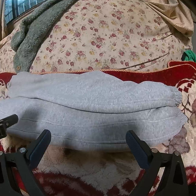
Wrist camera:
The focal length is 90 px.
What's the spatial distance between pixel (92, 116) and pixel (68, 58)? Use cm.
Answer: around 34.5 cm
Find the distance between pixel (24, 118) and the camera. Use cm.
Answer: around 19.6 cm
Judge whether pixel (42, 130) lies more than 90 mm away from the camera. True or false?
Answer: true
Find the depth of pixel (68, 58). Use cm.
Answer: around 41.3 cm
